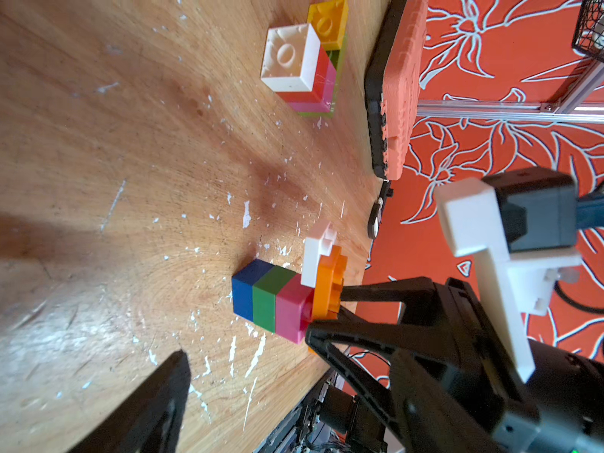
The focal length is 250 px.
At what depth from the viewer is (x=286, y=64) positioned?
16.1cm

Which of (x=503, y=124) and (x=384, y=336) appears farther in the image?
(x=503, y=124)

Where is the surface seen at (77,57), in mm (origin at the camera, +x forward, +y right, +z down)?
(82, -78, -55)

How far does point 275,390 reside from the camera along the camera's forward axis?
31.2 centimetres

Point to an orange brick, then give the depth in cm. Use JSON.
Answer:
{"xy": [330, 282], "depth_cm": 16.0}

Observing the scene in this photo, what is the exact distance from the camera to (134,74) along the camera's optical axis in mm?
99

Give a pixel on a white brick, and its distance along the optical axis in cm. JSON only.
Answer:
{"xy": [316, 255], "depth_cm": 15.5}

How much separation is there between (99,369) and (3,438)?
30 millimetres

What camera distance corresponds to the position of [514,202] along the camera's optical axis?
0.116 meters

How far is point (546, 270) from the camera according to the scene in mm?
124

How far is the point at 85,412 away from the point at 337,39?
26.3 cm

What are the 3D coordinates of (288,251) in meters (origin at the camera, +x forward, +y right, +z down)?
(0.263, -0.015, 0.023)

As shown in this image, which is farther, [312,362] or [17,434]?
[312,362]

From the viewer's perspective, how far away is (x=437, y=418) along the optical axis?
0.067 metres

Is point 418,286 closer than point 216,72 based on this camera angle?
No

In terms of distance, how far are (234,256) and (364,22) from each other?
0.335 metres

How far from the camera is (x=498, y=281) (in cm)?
12.3

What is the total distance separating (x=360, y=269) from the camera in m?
0.678

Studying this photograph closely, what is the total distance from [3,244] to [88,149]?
39mm

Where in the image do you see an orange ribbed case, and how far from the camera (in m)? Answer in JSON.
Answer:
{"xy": [398, 86], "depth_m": 0.366}
